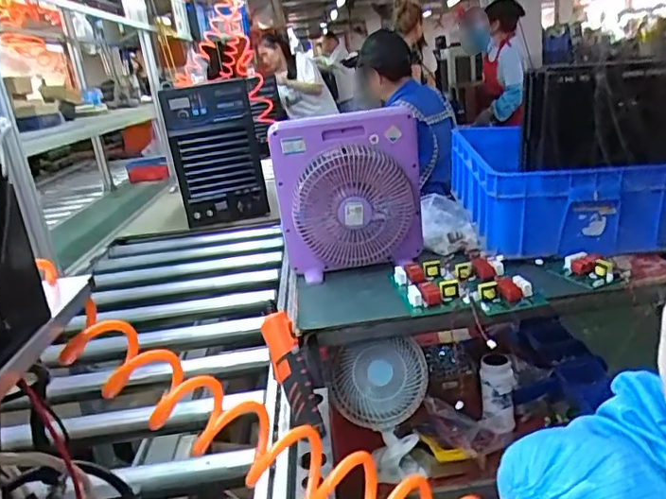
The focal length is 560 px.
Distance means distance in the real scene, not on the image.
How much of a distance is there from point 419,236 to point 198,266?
2.024ft

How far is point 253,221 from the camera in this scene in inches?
73.46

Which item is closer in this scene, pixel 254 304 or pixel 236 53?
pixel 254 304

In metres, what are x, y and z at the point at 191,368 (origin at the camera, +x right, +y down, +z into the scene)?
(-0.257, 0.216, 1.031)

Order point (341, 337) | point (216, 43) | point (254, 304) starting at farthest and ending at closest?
point (216, 43) → point (254, 304) → point (341, 337)

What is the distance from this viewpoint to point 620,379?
0.387 meters

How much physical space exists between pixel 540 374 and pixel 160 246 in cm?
113.8

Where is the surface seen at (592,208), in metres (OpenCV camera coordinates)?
(0.536, -0.085, 1.139)

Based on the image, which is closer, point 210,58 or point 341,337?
point 341,337

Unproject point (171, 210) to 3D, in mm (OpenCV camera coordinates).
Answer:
(-562, -137, 1983)

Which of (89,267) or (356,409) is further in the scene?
(89,267)

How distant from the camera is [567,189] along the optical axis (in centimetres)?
112.1

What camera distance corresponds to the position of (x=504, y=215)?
1.155 metres

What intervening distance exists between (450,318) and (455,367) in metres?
0.473

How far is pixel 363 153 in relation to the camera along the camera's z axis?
3.751ft

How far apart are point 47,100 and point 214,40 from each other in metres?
1.056

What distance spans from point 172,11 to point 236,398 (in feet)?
6.116

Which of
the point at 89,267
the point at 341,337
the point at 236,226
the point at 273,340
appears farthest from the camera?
the point at 236,226

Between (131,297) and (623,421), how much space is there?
122.4cm

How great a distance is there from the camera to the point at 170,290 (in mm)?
1381

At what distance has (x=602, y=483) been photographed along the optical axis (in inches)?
11.98

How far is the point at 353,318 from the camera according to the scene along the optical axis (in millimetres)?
1036

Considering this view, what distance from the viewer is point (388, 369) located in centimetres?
112.5
